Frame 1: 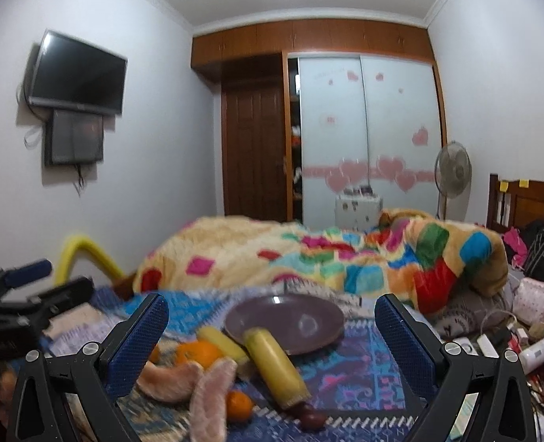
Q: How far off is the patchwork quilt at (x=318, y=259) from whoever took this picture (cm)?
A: 81 centimetres
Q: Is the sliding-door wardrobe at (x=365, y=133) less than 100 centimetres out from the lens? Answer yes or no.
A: No
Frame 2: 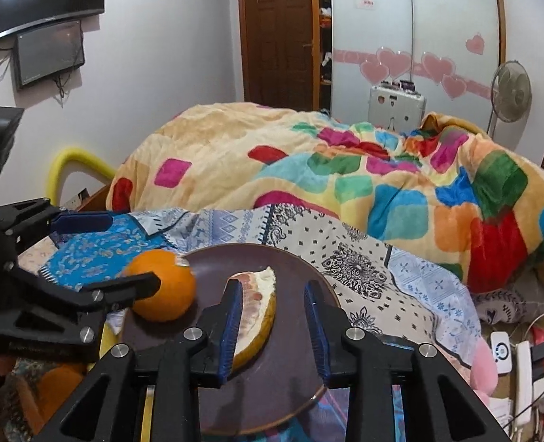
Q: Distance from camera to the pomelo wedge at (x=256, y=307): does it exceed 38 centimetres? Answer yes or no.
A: No
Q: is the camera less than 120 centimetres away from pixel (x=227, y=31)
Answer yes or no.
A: No
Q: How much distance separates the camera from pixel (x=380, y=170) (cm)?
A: 53 centimetres
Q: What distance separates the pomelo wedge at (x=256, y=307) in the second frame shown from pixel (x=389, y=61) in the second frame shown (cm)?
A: 195 centimetres
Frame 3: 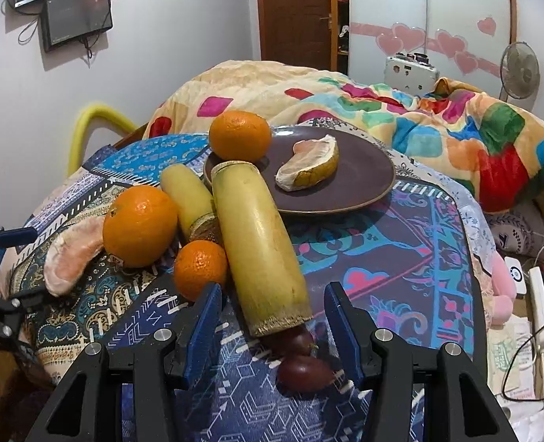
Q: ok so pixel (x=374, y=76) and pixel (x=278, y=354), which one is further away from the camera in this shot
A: Pixel (x=374, y=76)
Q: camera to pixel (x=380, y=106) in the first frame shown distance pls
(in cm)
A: 193 centimetres
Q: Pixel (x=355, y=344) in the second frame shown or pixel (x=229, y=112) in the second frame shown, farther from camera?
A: Pixel (x=229, y=112) in the second frame shown
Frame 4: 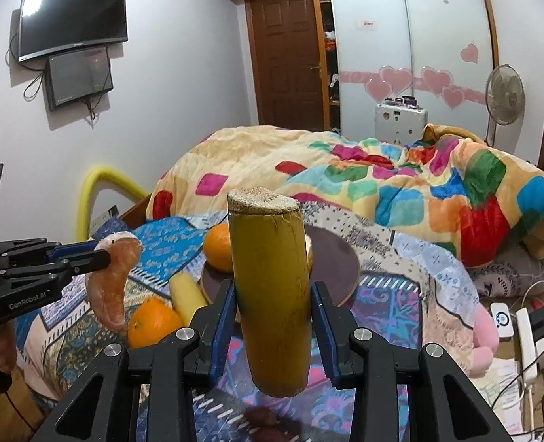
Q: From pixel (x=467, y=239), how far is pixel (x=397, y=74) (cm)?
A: 174 centimetres
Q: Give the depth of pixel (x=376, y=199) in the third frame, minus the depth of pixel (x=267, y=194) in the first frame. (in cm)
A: -276 centimetres
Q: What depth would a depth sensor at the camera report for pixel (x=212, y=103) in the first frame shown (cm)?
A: 282 centimetres
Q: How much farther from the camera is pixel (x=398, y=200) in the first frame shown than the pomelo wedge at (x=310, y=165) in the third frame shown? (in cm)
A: 182 centimetres
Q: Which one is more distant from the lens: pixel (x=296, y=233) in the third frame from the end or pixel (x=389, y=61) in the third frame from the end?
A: Pixel (x=389, y=61) in the third frame from the end
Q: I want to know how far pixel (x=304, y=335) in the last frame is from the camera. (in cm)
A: 11 centimetres
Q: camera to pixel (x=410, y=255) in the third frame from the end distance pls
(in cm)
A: 36 centimetres
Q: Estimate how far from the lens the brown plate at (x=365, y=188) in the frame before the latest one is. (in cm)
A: 21 centimetres
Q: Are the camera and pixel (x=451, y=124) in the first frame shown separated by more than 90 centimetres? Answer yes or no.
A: Yes
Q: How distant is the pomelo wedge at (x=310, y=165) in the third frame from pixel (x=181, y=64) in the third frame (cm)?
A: 184 centimetres
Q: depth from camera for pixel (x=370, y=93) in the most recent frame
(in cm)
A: 169 centimetres
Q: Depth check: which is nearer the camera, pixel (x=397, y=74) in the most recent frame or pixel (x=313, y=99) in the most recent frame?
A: Pixel (x=397, y=74) in the most recent frame
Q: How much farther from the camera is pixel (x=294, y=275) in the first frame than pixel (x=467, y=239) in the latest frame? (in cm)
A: 23 centimetres
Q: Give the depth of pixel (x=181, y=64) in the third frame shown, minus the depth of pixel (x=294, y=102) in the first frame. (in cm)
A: -68 centimetres
